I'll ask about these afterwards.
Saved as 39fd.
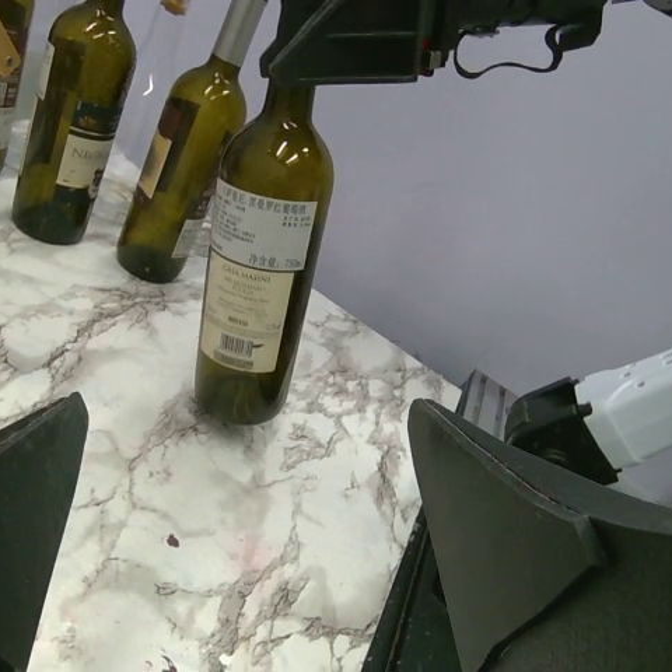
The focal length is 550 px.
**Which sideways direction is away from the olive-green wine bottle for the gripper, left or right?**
right

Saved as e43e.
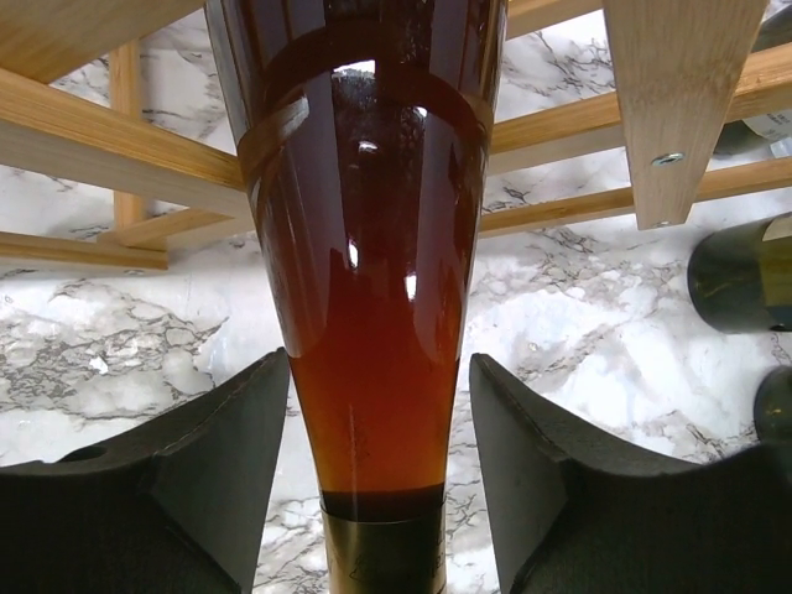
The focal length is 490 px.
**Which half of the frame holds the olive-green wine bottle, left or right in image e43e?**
right

